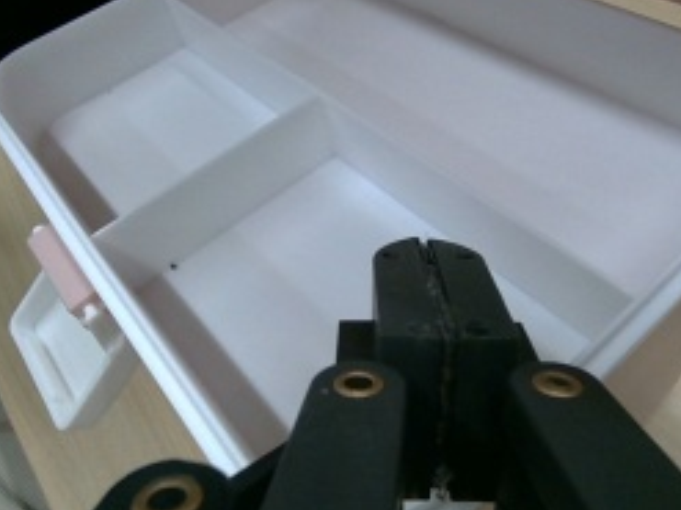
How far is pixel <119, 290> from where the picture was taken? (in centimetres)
13.8 cm
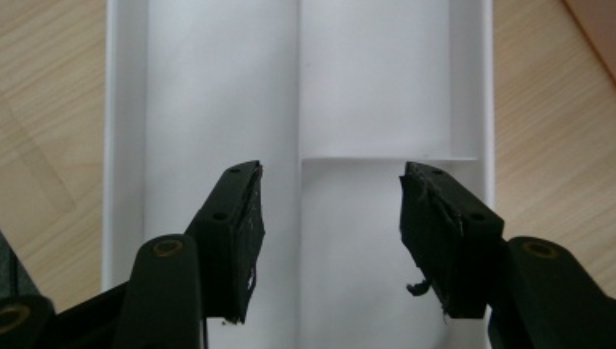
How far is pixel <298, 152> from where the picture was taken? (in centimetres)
16.8 cm
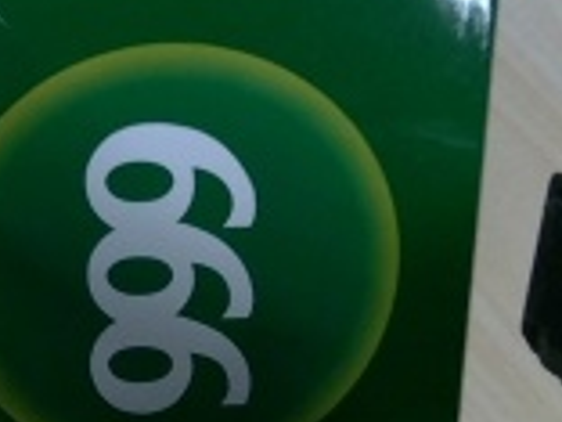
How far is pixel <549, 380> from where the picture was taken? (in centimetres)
20.5 cm
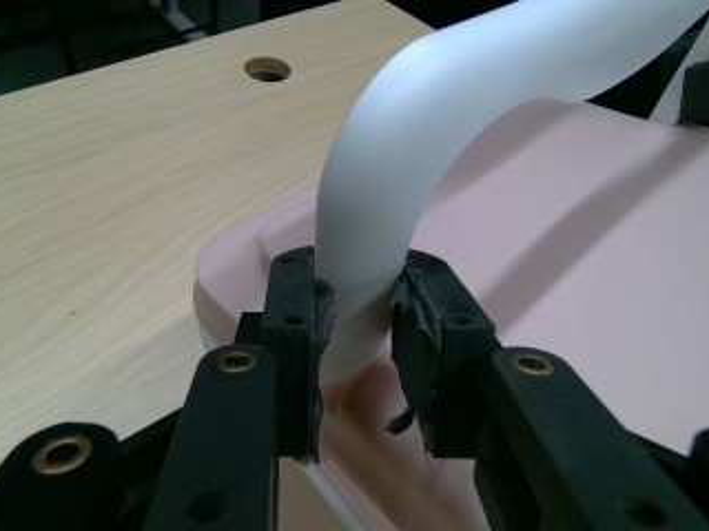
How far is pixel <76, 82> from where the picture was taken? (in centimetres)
43.3 cm
